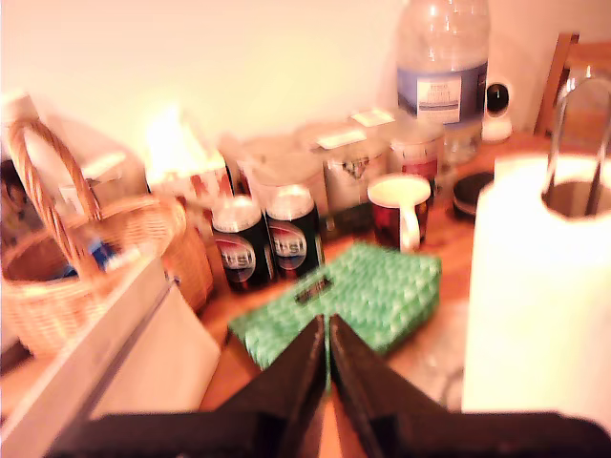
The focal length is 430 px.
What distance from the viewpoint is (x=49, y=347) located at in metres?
0.472

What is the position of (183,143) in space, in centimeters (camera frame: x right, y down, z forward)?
(-18.9, -13.3, 63.7)

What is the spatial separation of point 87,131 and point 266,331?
1.378ft

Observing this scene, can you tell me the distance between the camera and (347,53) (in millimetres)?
759

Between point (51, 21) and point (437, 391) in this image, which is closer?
point (437, 391)

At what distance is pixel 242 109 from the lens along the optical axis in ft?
2.364

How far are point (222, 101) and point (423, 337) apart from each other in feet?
1.585

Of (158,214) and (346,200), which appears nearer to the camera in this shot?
(158,214)

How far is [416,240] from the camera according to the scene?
1.796 ft

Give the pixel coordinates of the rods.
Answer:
(574, 115)

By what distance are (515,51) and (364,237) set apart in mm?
610

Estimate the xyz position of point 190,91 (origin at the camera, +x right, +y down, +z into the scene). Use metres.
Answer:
(-0.189, -0.222, 0.674)

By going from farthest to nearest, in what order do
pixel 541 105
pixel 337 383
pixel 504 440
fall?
pixel 541 105 > pixel 337 383 > pixel 504 440

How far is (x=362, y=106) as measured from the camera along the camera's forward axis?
819 mm

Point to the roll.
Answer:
(535, 304)

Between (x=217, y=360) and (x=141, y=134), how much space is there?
392 millimetres

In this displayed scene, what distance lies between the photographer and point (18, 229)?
0.538 metres

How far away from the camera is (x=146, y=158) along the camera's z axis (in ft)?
2.170

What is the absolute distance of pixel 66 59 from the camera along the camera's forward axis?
58.7 cm
